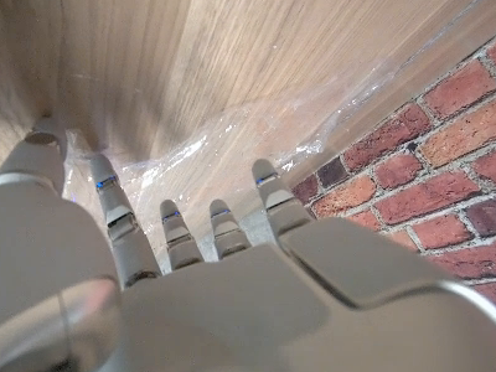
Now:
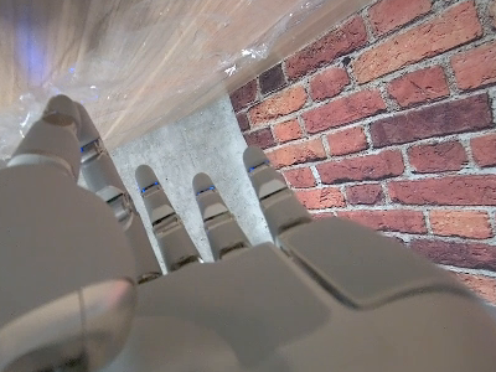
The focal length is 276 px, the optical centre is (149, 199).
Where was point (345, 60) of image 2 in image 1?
[410, 146]
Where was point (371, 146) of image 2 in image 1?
[477, 236]
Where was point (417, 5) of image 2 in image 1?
[480, 85]
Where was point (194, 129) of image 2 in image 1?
[253, 228]
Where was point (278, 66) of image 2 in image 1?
[336, 159]
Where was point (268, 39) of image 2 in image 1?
[320, 135]
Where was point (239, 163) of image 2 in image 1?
hidden
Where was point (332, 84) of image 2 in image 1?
[402, 171]
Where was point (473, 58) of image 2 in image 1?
out of view
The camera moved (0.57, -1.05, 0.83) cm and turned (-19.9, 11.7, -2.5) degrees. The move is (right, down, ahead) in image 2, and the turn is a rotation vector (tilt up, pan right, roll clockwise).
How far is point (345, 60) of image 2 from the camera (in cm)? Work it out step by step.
Match in image 1: (410, 146)
Lens distortion: small, but non-square pixels can throw off triangulation
Estimated depth: about 60.1 cm
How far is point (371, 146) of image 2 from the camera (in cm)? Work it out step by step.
Match in image 1: (477, 236)
Lens distortion: small, but non-square pixels can throw off triangulation
Estimated depth: about 62.8 cm
